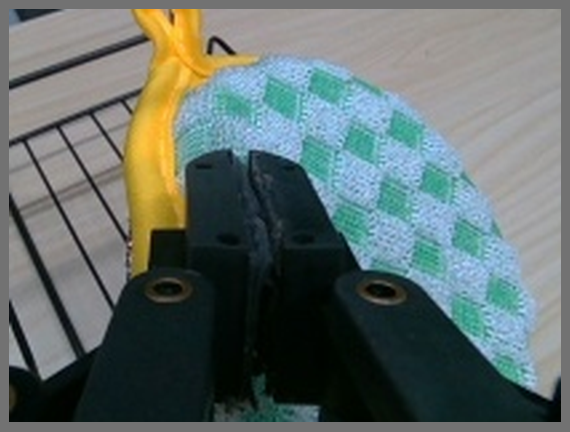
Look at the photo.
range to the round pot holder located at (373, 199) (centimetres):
14.3
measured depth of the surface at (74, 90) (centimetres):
33.5
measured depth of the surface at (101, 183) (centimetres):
29.3
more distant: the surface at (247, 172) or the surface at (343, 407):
surface at (247, 172)
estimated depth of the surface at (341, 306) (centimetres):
7.4
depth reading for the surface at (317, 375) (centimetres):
8.6
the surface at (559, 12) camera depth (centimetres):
41.5
